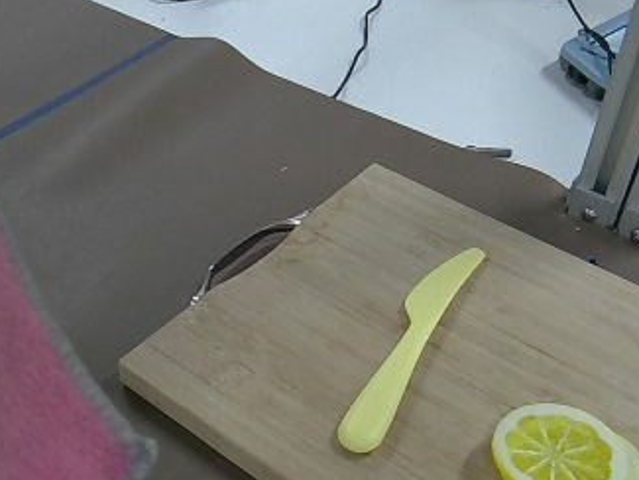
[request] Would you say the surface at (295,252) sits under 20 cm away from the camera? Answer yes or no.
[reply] no
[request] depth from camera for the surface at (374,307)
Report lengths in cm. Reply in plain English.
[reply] The camera is 51.1 cm from the surface at (374,307).
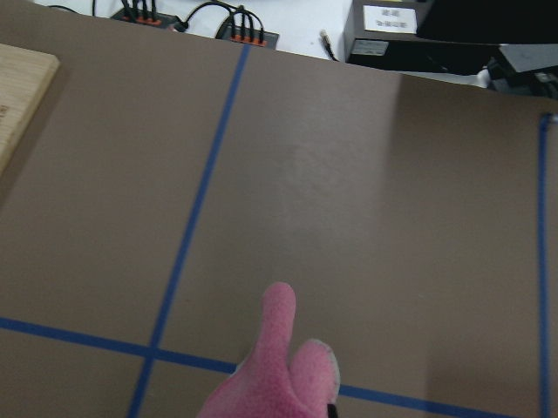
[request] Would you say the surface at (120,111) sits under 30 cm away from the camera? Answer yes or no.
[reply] no
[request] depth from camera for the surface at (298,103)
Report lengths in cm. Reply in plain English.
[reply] The camera is 51.2 cm from the surface at (298,103).
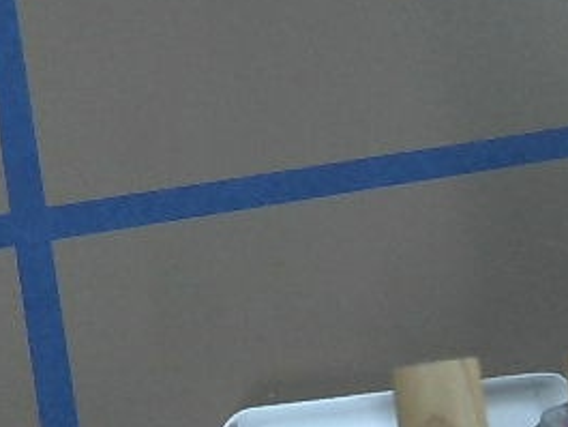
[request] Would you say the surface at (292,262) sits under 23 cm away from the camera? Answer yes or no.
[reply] no
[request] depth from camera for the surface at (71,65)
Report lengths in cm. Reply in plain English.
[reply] The camera is 31.0 cm from the surface at (71,65).
